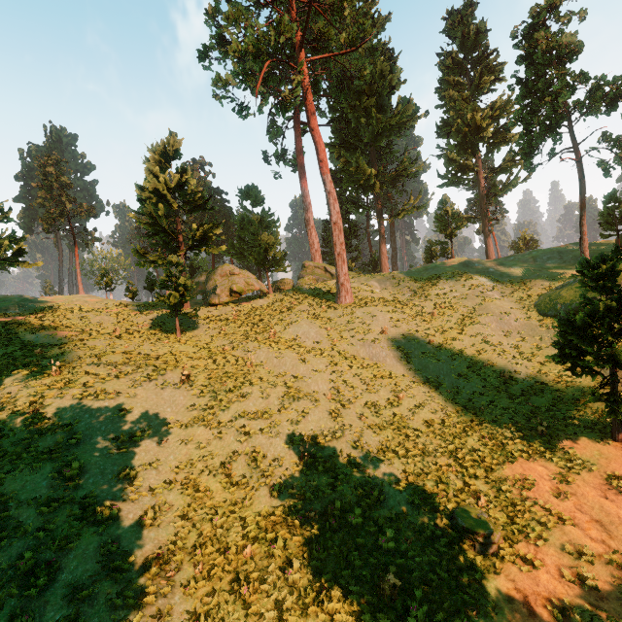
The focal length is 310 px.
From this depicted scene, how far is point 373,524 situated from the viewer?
11234mm

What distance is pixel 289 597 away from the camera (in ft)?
28.6

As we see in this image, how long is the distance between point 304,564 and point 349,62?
180ft

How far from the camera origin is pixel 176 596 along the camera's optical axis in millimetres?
8664

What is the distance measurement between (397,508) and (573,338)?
1083 cm

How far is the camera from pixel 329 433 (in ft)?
49.6

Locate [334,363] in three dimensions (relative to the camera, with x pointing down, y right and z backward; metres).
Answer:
(3.45, 1.55, -20.28)

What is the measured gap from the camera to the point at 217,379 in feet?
58.2

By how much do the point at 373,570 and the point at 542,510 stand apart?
699 centimetres

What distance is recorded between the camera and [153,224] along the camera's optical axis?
27.8m

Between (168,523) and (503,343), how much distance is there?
2382 centimetres

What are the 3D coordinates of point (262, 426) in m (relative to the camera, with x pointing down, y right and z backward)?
(5.52, -2.30, -14.90)

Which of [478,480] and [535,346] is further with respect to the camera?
[535,346]

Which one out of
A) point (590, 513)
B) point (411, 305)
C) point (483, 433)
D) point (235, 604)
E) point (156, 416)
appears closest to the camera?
point (235, 604)

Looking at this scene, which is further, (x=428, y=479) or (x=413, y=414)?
(x=413, y=414)

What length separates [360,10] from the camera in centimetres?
3108

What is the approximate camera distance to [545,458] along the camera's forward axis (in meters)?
14.2

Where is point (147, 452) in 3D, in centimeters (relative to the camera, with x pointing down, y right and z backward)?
(599, -693, -1316)

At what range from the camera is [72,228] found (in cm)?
5534

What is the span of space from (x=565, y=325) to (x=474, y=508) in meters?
9.47

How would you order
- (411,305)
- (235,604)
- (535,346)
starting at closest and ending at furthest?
(235,604)
(535,346)
(411,305)

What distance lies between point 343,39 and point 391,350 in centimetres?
2968

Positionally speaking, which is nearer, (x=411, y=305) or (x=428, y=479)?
(x=428, y=479)
